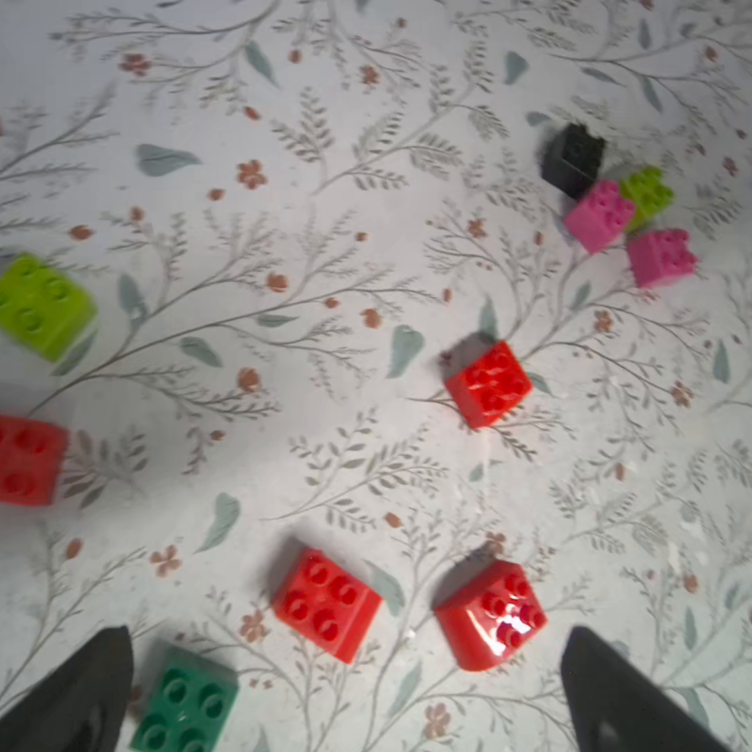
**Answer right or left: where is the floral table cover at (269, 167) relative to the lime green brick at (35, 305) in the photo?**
right

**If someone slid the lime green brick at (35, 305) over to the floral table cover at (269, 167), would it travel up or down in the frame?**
up

